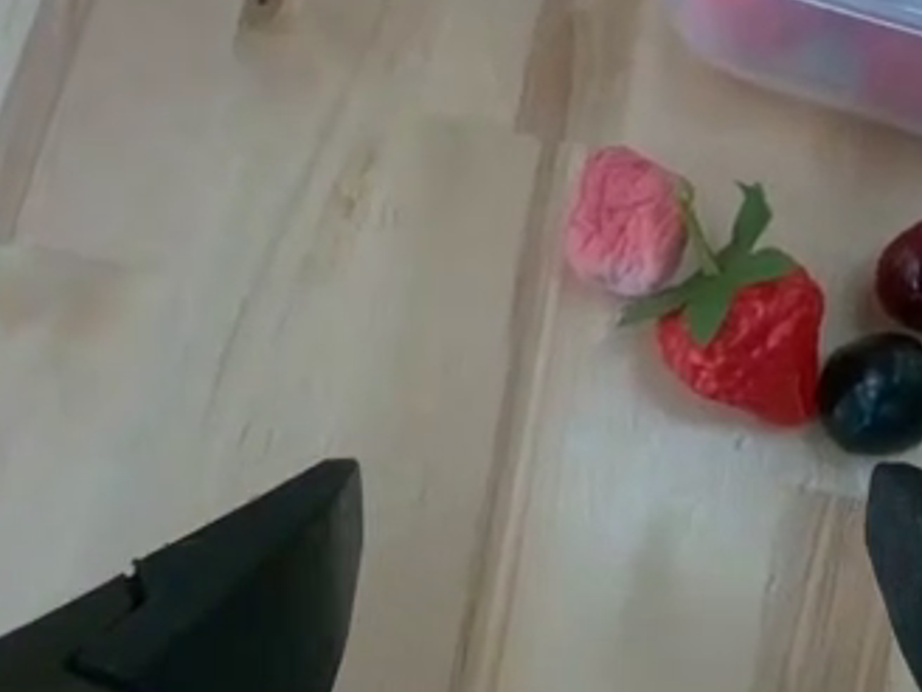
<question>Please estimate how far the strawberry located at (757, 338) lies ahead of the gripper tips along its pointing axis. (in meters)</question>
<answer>0.058 m.</answer>
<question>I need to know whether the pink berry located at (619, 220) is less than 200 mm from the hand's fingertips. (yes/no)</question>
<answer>Yes.</answer>
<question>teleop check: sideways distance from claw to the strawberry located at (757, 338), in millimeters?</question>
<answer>29 mm right.</answer>
